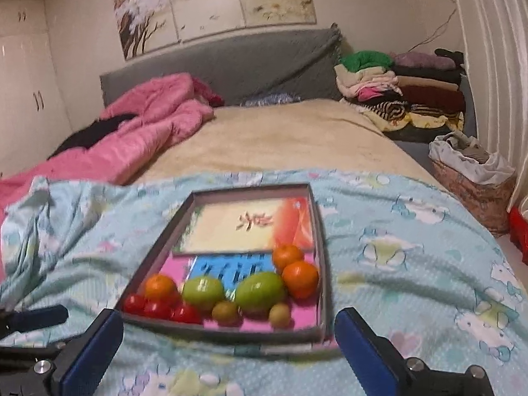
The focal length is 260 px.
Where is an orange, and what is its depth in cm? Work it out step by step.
Location: (299, 276)
Endpoints: (293, 262), (310, 296)
Apparent span = sqrt((310 - 293)^2 + (296 - 262)^2) = 38 px
True span: about 3.9 cm
Distance = focal length * true span / apparent span = 260 * 3.9 / 38 = 26.7 cm
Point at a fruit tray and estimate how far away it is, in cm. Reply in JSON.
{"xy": [225, 234], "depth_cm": 38.5}
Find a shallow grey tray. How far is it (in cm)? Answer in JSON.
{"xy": [223, 335], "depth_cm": 22.6}
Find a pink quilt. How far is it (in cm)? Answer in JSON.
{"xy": [171, 105], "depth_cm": 145.8}
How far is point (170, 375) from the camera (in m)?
0.22
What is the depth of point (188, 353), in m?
0.24
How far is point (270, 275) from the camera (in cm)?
25.9
